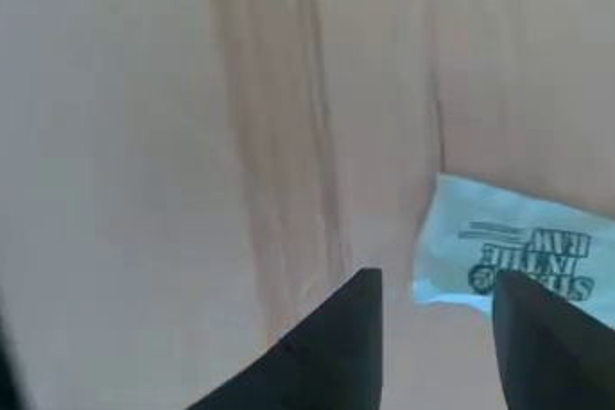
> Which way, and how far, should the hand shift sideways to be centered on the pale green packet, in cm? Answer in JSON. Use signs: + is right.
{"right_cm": 1.6}
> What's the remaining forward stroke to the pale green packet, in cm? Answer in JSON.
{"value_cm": 3.1}
